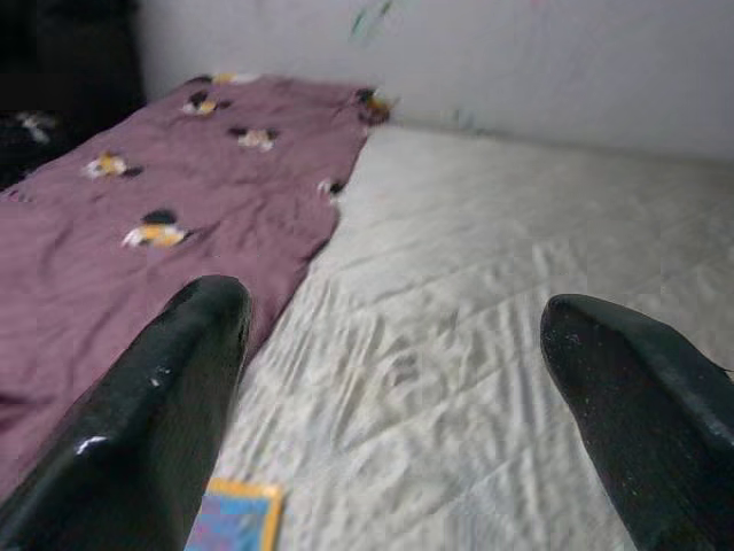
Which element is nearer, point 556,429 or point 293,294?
point 556,429

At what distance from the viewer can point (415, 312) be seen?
65.9cm

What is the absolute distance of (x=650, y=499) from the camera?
66mm

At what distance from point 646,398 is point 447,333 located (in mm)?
569

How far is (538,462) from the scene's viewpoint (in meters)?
0.475

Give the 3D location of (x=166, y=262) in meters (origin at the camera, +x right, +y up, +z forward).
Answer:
(-0.297, 0.017, 0.684)

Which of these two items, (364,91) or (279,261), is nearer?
(279,261)

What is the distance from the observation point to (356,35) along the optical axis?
1.246 metres

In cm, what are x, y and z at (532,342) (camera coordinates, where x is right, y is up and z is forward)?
(21.9, -9.2, 62.3)

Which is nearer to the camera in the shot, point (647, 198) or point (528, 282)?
point (528, 282)

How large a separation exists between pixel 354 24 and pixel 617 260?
0.897 meters

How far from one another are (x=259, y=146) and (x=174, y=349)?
1.063 metres

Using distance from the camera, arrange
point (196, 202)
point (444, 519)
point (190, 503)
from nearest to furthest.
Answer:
point (190, 503) → point (444, 519) → point (196, 202)

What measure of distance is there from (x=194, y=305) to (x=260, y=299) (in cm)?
55.4

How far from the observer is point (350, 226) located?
84.4 cm

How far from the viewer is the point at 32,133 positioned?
114.4cm

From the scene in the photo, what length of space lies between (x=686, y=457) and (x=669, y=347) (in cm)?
1.7

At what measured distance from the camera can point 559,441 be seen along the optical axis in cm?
49.6

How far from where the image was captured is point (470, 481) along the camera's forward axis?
45.2 centimetres

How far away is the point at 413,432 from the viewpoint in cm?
49.5

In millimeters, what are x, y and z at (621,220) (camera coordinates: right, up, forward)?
(511, 107, 940)

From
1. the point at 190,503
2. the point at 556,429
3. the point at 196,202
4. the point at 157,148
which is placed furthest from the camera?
the point at 157,148

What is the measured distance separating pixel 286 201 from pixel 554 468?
619mm
